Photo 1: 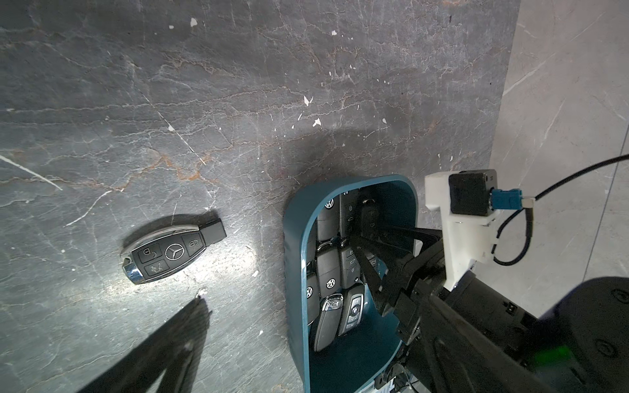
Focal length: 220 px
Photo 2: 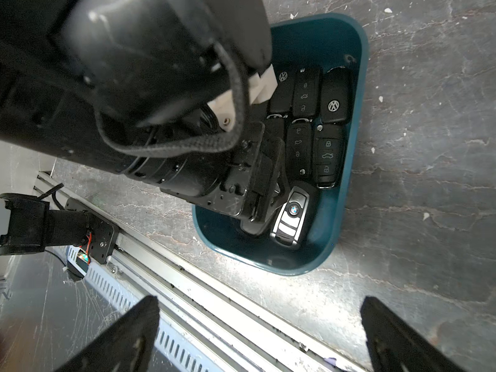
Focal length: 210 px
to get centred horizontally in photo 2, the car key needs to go left.
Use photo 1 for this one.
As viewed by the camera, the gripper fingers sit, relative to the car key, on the right.
